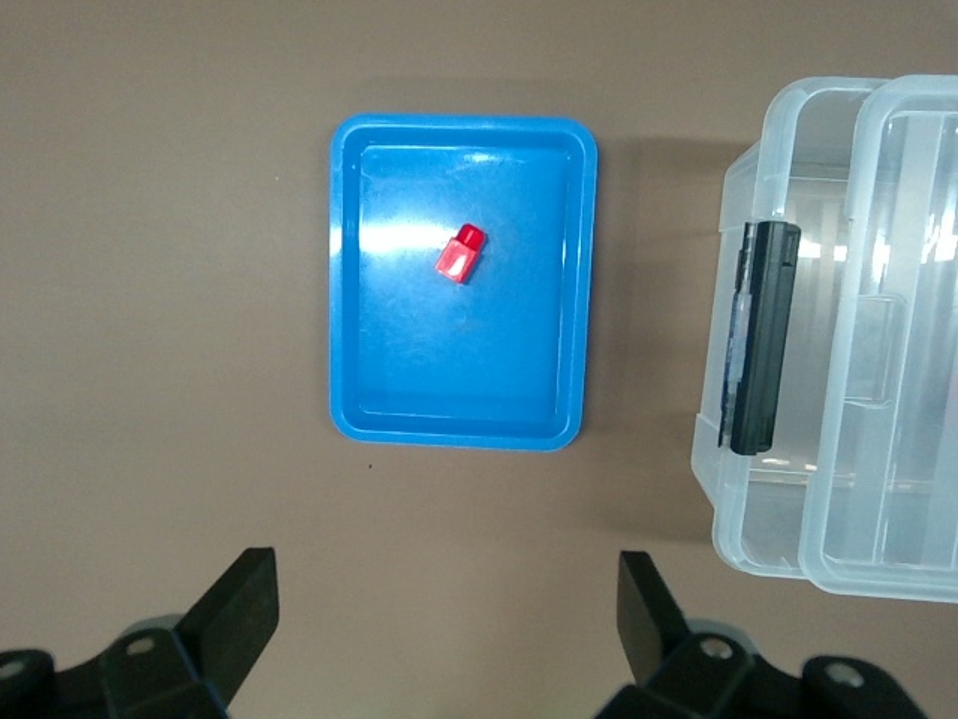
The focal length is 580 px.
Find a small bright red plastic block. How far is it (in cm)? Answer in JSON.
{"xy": [457, 261], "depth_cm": 58.0}
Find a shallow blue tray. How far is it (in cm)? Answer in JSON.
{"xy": [473, 363], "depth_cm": 62.6}
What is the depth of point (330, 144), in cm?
59.9
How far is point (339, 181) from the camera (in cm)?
58.1
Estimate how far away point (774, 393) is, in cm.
44.7
